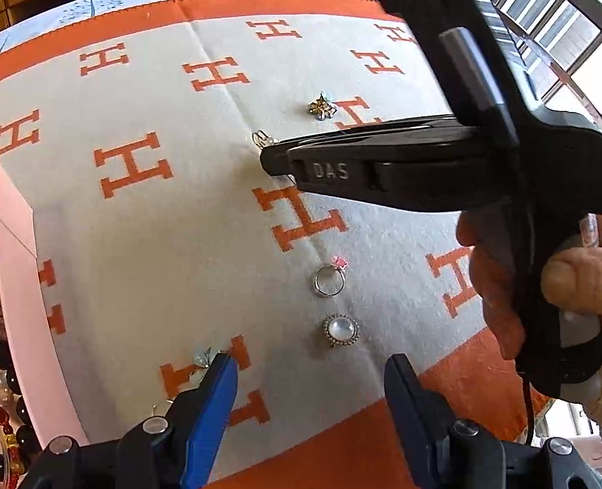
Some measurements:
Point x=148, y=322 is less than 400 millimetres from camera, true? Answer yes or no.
Yes.

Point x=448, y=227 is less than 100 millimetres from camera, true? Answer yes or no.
No.

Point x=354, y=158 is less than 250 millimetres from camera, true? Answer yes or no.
Yes.

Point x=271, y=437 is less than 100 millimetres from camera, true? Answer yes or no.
No.

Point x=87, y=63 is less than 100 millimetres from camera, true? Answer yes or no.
No.

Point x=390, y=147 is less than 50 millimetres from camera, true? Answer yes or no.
No.

